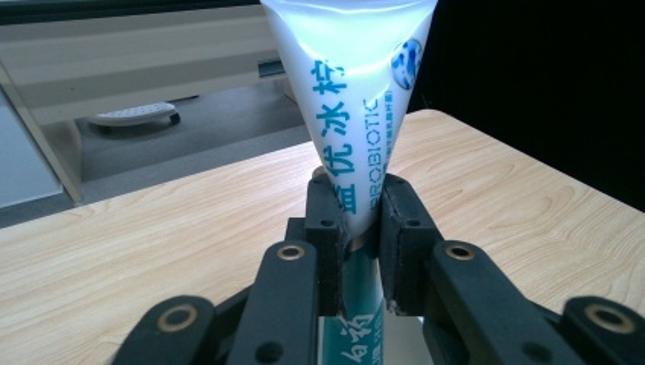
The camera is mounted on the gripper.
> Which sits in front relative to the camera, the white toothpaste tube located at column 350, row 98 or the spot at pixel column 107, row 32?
white toothpaste tube located at column 350, row 98
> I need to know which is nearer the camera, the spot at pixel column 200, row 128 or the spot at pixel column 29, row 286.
spot at pixel column 29, row 286
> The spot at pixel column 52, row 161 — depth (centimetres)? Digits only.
113.5
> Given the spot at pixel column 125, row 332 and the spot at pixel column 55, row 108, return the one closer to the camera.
spot at pixel column 125, row 332
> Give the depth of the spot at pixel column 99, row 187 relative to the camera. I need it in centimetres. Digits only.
132.3
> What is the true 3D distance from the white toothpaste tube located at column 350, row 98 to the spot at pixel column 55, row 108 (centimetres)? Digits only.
135.2
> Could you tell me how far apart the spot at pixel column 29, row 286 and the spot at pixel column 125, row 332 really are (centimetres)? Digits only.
10.4
